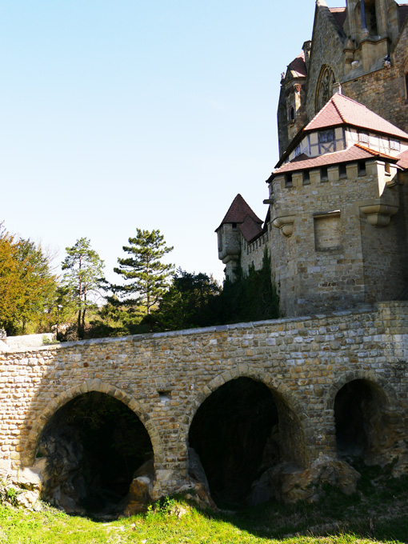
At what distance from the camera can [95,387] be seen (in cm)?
1445

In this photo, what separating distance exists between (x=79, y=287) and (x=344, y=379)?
27.5 meters

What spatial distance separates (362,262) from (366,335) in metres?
3.34

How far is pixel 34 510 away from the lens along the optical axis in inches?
539

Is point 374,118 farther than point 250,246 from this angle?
No

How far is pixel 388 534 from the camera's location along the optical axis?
1116cm

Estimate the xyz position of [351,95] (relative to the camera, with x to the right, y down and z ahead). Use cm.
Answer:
(755, -902, 2358)

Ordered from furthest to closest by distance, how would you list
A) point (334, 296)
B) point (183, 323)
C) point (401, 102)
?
point (183, 323) → point (401, 102) → point (334, 296)

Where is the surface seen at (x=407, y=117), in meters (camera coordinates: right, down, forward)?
(9.52, -7.24, 21.55)

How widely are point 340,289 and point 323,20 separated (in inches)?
724

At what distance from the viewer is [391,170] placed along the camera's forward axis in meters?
17.3

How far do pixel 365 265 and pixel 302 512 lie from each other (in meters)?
8.51

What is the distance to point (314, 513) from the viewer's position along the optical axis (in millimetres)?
12828

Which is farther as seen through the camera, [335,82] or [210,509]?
[335,82]

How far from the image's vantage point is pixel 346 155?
17250 millimetres

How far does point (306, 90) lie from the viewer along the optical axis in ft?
96.0

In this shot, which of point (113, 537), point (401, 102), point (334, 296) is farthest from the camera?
point (401, 102)

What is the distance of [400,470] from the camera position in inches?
531

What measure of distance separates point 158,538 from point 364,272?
10.8 meters

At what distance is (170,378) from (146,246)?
21.3 meters

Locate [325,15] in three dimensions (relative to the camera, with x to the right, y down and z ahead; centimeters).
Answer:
(704, -1489, 2677)

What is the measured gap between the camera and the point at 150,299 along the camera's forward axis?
34.9 meters

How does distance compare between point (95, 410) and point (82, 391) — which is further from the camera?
point (95, 410)
